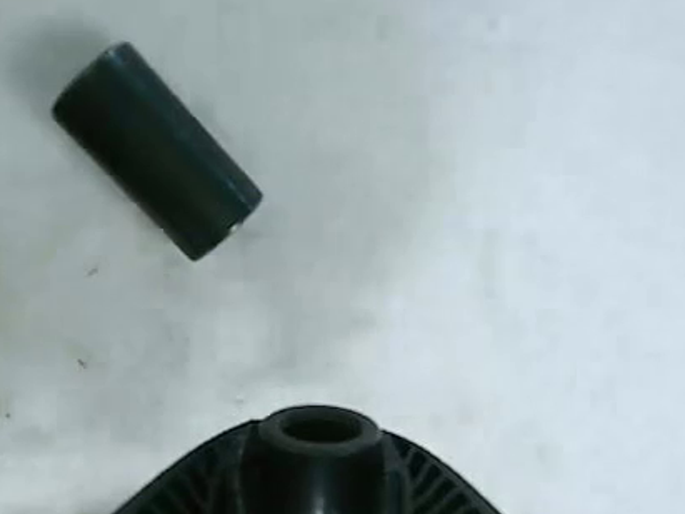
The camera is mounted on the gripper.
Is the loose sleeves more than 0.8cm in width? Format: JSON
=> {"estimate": true}
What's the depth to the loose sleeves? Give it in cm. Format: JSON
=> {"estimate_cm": 13.4}
